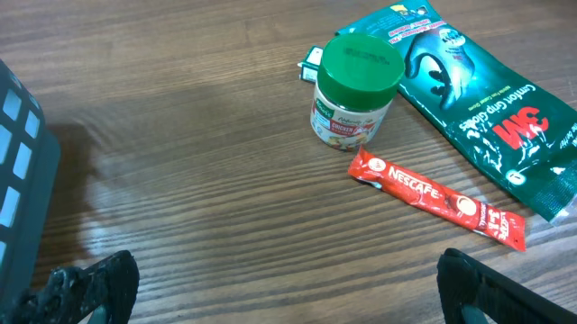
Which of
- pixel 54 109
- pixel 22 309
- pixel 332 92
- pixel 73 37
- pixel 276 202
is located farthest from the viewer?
pixel 73 37

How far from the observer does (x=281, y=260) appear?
0.760 feet

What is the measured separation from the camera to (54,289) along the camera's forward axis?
6.9cm

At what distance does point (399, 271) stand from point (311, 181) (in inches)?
4.05

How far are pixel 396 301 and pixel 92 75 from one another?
14.85 inches

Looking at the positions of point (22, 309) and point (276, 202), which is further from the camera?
point (276, 202)

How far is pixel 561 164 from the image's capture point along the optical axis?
10.53 inches

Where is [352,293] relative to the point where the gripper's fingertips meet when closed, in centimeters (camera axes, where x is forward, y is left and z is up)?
(12.6, -4.9, -6.6)

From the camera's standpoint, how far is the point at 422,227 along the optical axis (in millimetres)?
248

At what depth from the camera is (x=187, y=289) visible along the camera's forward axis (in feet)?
0.721

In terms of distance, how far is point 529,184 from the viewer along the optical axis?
26.1 centimetres

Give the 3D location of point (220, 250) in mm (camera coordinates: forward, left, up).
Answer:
(234, 56, -70)

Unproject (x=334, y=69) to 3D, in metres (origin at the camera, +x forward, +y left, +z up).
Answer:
(0.222, -0.033, 0.071)

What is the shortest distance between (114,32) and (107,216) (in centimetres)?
24.5

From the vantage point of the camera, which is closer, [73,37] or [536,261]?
[536,261]

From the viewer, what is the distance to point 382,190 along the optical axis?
0.262 meters

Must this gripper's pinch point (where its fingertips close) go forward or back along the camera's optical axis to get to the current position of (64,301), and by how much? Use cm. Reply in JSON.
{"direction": "back", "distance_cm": 2.9}

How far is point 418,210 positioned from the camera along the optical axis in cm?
25.5

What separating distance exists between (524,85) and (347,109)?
225mm

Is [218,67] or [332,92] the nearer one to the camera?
[332,92]

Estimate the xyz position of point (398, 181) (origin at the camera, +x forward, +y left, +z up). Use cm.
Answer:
(25.4, -9.4, -1.6)

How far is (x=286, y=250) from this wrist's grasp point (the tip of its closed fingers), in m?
0.145

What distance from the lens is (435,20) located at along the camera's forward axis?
361mm

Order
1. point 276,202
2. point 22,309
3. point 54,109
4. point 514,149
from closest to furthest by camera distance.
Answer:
1. point 22,309
2. point 276,202
3. point 514,149
4. point 54,109

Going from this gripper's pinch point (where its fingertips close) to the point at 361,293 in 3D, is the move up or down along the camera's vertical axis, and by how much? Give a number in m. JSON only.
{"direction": "down", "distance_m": 0.066}

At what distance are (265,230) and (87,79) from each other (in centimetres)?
26.3

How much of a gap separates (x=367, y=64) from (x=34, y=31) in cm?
40.5
